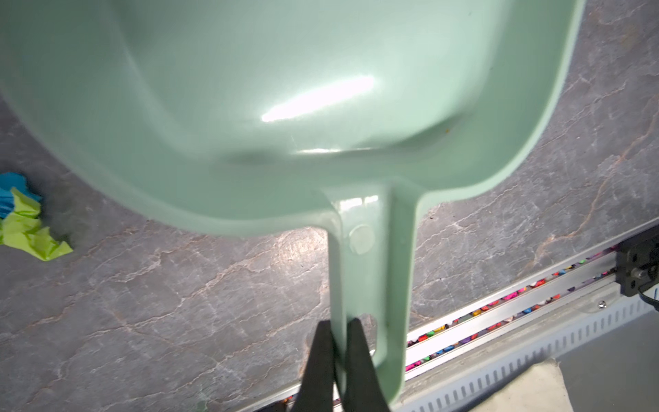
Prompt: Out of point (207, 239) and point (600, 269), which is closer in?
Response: Point (207, 239)

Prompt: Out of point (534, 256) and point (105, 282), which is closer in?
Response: Point (105, 282)

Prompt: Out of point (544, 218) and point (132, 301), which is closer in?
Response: Point (132, 301)

